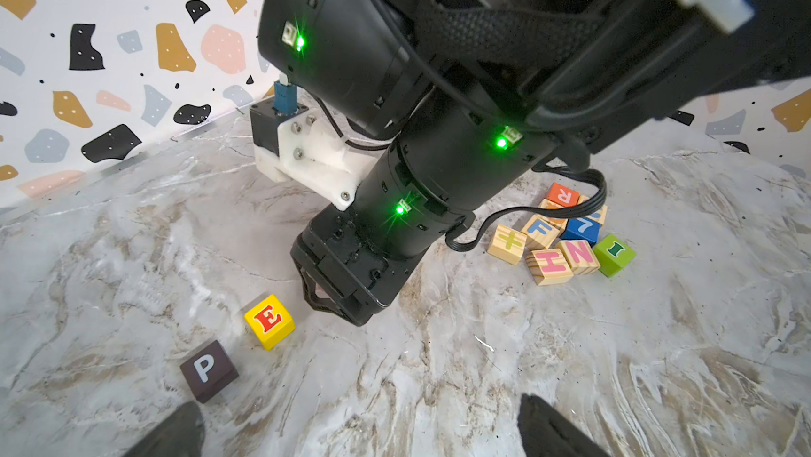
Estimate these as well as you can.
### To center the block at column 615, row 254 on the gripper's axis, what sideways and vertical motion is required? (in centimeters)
right: 24.4, down: 6.6

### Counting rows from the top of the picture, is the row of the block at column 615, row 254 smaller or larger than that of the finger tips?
smaller

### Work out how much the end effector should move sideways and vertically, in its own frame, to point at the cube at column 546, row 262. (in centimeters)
right: 17.5, down: 7.1

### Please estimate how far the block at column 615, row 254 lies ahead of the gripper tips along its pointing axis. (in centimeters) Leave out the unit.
20.3

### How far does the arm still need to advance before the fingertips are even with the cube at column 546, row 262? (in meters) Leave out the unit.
0.198

